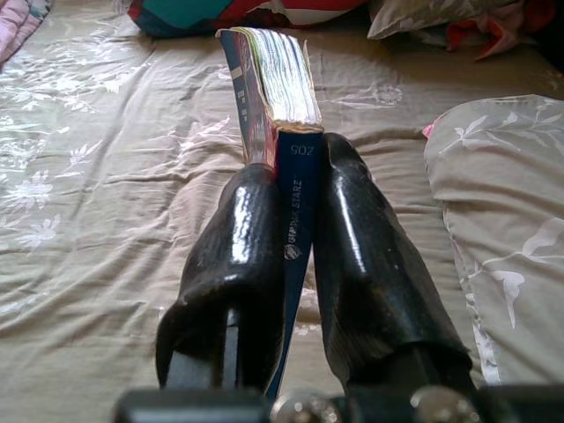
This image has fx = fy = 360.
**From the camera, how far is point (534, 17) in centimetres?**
78

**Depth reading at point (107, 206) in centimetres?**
55

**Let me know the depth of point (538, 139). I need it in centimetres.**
45

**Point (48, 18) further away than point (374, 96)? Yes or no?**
Yes.

